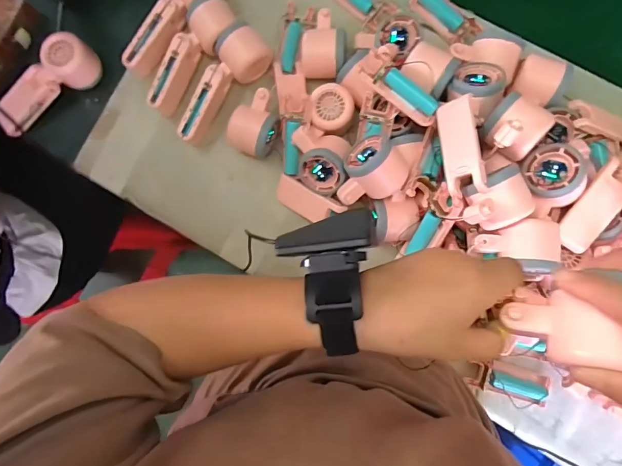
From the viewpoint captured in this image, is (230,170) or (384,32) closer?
(384,32)

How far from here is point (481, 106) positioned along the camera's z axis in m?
0.45

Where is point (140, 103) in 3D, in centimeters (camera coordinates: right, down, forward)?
(-23.1, -17.5, 54.8)

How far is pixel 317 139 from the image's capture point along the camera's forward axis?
0.49 m

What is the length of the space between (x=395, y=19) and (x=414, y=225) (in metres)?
0.25

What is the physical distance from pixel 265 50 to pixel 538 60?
326 millimetres

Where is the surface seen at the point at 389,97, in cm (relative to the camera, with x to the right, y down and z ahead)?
(8.7, -15.2, 45.3)

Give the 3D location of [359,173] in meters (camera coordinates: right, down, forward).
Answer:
(0.054, -0.067, 0.453)

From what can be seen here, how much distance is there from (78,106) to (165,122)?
123mm

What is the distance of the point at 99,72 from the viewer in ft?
1.83

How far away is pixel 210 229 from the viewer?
22.07 inches

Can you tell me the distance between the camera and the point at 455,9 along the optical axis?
0.52 m

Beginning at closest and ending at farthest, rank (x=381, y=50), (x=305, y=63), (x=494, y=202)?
(x=494, y=202) < (x=381, y=50) < (x=305, y=63)

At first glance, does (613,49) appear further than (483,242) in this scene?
Yes

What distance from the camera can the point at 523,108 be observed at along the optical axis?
1.385ft

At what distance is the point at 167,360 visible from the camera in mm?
259

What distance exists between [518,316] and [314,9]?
463 millimetres

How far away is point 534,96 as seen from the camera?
0.48 meters

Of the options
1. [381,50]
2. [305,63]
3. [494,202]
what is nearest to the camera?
[494,202]

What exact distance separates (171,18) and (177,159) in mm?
179

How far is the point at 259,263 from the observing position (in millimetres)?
562

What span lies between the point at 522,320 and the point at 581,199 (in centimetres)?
26.0
